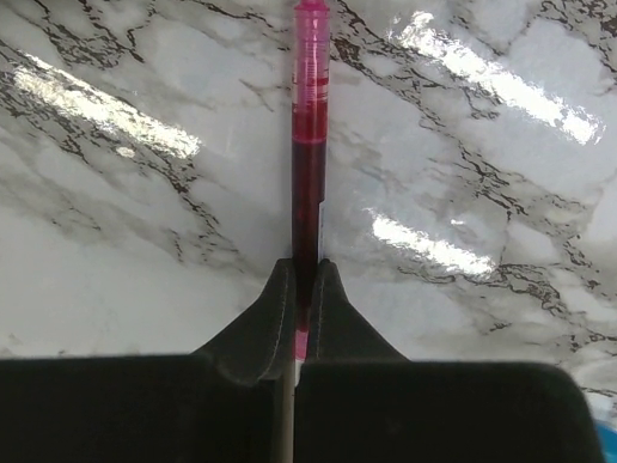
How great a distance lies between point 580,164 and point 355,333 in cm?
10.0

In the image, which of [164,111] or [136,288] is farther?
[136,288]

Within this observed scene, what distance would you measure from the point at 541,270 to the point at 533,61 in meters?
0.072

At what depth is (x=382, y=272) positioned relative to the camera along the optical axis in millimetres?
155

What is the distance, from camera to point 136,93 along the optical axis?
125mm

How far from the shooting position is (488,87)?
128 mm

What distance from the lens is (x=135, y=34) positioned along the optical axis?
0.388 ft

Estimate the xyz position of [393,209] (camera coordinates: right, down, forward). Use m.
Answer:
(0.027, -0.007, 0.145)

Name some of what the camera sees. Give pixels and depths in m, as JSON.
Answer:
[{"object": "thin red pen", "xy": [309, 103], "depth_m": 0.122}]

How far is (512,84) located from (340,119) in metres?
0.050

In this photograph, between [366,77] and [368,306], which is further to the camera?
[368,306]

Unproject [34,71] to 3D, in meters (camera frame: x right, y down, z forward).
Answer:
(-0.070, -0.041, 0.121)

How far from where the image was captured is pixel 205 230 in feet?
0.476

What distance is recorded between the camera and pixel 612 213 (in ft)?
0.491

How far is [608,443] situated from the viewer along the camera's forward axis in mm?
187

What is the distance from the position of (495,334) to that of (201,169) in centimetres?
12.0

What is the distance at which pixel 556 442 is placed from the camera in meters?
0.030
